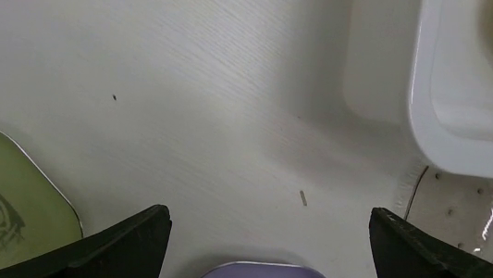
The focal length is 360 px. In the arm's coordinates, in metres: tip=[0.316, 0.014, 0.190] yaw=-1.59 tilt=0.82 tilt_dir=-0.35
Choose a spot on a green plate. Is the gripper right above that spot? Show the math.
Green plate: at (35, 221)
Going straight down, the gripper lands at: (209, 169)
Offset right in the picture: about -0.136 m
Offset up in the picture: about -0.038 m
Picture right, in the arm's axes = (cos(yaw), sin(yaw)) = (cos(-1.59), sin(-1.59)) = (-0.019, -1.000)
Picture up, in the arm's axes = (-sin(yaw), cos(yaw)) = (1.000, -0.019)
Move = offset right * picture right + offset up * picture up = -0.136 * (-0.019, -1.000) + (-0.038) * (1.000, -0.019) = (-0.035, 0.137) m
Target = tip + move = (0.316, 0.014) + (-0.035, 0.137) = (0.281, 0.151) m
Distance to move = sqrt((-0.035)^2 + 0.137^2) = 0.141 m
Lined up (within 0.02 m)? 0.141 >= 0.02, so no
